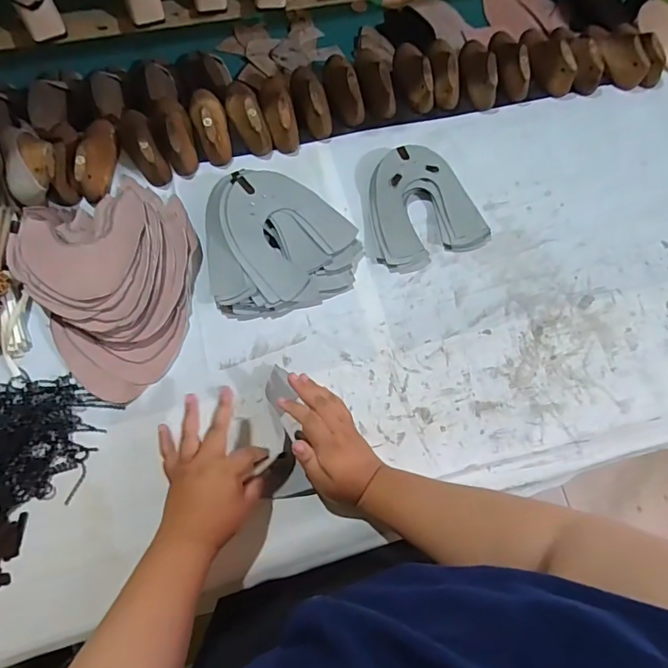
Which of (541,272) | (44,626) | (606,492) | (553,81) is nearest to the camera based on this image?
(44,626)

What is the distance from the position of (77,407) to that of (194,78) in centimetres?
61.9

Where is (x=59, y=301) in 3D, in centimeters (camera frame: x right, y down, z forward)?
(-34.7, -4.1, 59.8)

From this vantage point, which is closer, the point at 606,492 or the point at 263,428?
the point at 263,428

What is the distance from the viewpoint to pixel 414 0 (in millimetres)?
1034

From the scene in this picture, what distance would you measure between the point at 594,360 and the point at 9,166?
0.829m

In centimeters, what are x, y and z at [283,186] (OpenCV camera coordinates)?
(-6.9, -20.4, 65.4)

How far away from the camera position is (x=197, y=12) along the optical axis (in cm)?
67.7

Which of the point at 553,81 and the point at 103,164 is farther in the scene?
the point at 553,81

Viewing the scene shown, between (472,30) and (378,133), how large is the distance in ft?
1.531

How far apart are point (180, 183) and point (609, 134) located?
684 mm

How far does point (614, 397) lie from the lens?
63.8 centimetres

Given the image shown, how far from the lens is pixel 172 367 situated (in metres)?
0.629

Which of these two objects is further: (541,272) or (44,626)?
(541,272)

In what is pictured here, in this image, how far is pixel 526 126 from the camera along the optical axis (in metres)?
0.769

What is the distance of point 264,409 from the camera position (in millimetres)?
609

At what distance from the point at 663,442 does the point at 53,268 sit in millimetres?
820

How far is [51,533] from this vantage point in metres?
0.559

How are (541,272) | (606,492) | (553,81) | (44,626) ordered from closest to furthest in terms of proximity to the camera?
(44,626)
(541,272)
(553,81)
(606,492)

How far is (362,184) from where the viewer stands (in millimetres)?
723

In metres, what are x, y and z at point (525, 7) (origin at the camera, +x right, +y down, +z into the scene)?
(0.425, -0.725, 1.051)

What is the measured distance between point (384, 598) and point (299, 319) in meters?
0.397

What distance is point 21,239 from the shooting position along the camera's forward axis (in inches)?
25.11
